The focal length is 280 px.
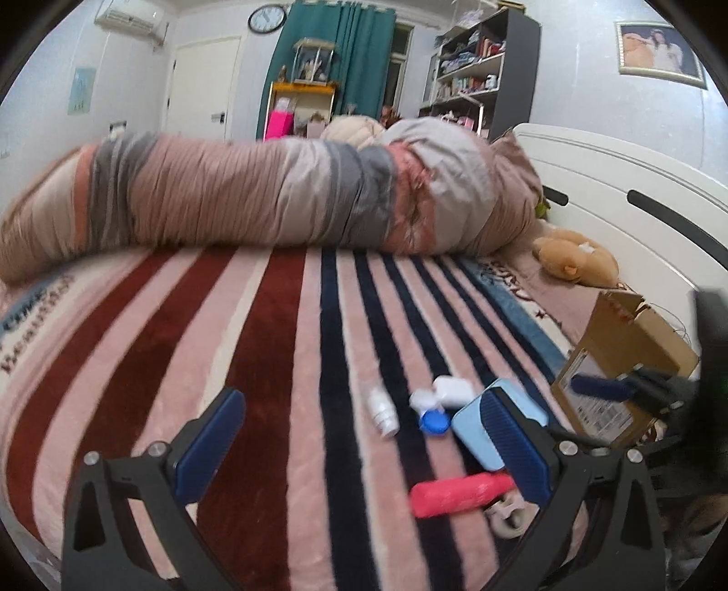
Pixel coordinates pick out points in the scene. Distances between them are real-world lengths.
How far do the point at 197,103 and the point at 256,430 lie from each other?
3389 millimetres

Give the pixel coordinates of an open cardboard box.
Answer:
[624, 358]

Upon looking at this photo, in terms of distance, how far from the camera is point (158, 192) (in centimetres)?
40.3

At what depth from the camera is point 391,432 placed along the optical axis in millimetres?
250

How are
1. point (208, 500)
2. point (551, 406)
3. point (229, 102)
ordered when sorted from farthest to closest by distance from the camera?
point (229, 102), point (551, 406), point (208, 500)

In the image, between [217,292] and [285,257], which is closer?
[217,292]

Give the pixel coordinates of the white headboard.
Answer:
[637, 181]

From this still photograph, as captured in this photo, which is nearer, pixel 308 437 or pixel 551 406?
pixel 308 437

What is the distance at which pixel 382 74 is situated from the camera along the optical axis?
209.0cm

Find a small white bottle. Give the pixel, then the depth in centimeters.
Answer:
(382, 409), 26.3 centimeters

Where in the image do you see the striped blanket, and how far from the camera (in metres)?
(291, 345), 0.344 metres

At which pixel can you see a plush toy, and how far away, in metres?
(575, 259), 0.513 metres

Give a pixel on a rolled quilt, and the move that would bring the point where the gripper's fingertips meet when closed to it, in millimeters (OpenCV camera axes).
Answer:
[272, 195], offset (-176, -254, 363)

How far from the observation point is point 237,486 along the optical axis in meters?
0.179

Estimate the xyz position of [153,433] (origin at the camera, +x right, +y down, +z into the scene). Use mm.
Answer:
(-200, 120, 189)

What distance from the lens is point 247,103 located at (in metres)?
2.161

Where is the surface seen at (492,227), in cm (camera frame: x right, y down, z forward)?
(33.8, -20.9, 65.0)

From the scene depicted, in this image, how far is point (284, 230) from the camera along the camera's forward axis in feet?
1.771

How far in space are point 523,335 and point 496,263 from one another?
13.82 inches

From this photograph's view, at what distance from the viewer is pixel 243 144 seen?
0.484 m

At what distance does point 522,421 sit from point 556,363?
427mm

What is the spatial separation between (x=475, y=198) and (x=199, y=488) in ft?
2.177

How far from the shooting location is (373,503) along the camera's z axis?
0.192 meters
